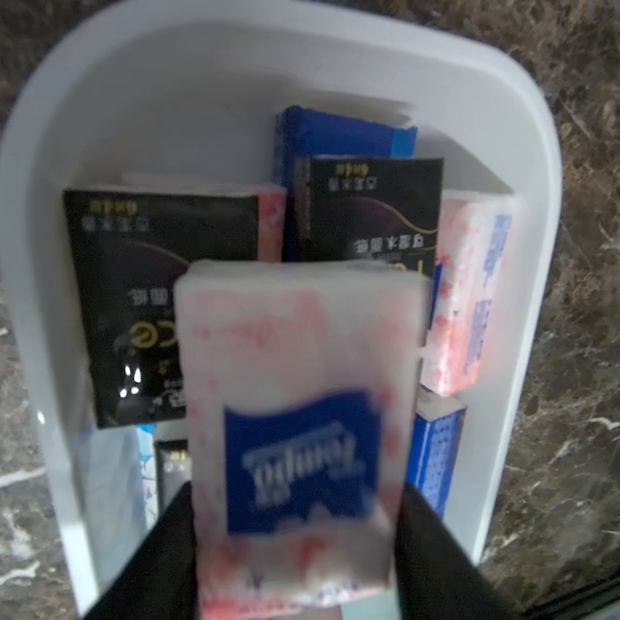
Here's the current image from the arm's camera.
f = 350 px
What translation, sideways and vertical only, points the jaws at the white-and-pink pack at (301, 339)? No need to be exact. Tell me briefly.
0 cm left and 5 cm up to line up with the white-and-pink pack at (301, 339).
